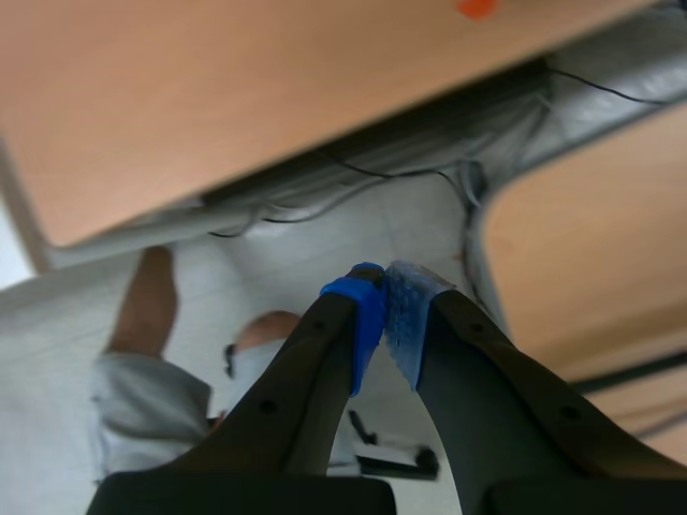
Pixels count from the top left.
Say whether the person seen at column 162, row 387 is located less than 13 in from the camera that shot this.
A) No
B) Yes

A

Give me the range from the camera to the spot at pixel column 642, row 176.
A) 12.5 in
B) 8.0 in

A

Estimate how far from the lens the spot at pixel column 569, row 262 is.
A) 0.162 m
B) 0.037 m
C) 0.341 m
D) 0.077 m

C

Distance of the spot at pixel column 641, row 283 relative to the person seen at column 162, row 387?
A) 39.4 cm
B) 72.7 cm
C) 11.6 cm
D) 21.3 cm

B

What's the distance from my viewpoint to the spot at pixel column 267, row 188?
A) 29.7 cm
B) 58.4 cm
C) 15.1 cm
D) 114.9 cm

B

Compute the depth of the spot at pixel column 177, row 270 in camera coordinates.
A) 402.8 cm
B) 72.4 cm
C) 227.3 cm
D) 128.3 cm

D

